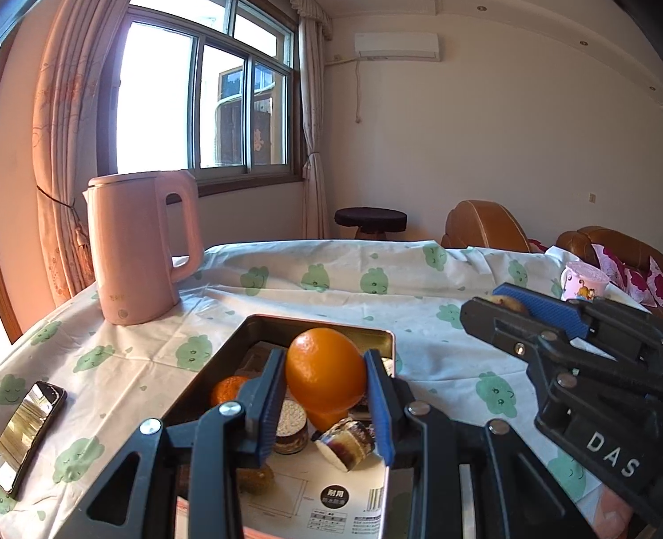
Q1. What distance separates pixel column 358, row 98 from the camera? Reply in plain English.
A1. I'd estimate 222.8 cm.

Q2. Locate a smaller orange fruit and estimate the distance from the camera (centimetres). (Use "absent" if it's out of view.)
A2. column 228, row 389, 18.0 cm

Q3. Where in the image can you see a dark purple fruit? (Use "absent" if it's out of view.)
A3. absent

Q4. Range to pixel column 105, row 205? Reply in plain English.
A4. 25.8 cm or so.

